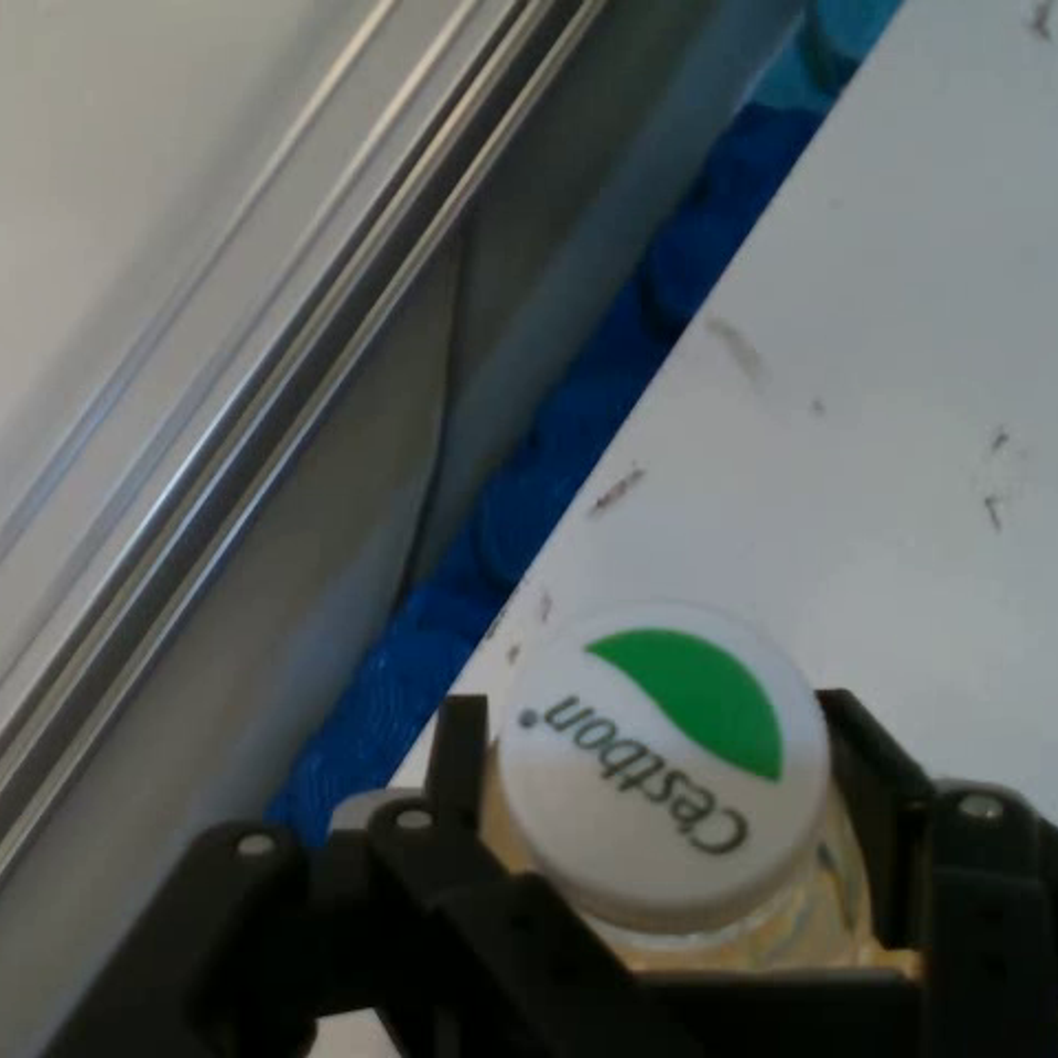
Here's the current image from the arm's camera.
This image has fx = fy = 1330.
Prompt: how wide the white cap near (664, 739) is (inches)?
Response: Just about 1.4 inches.

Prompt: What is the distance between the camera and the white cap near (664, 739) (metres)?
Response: It's roughly 0.151 metres from the lens.

